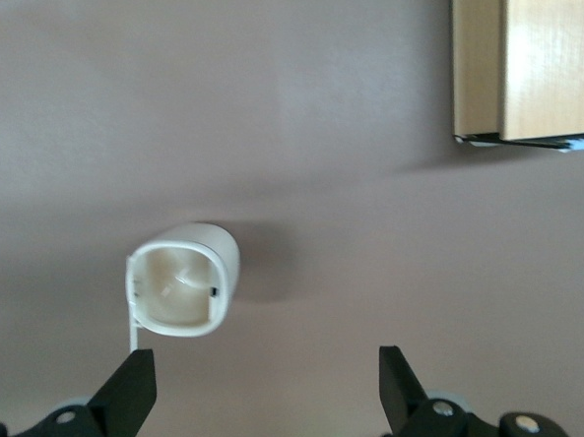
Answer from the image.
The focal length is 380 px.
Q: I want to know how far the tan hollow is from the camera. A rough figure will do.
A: approx. 59 centimetres
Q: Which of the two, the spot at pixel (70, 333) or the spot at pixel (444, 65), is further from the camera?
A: the spot at pixel (70, 333)
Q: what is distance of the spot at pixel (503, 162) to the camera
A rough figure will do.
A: approx. 57 centimetres
